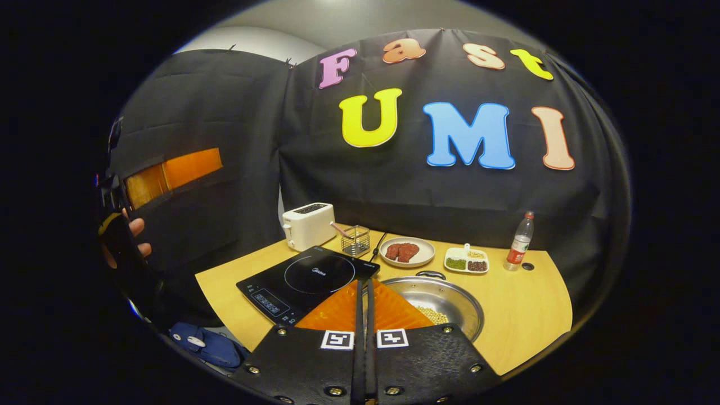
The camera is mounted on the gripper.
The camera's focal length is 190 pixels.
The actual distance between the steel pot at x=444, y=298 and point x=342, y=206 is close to 0.729 m.
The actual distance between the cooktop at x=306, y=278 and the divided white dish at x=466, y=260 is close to 0.522 m.
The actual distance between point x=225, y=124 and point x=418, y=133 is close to 1.326 m.
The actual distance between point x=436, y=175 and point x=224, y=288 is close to 0.881 m.
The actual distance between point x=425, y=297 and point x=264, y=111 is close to 1.432 m.
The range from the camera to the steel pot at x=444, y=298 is 0.349 m.
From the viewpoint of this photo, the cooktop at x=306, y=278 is 0.429 m away.
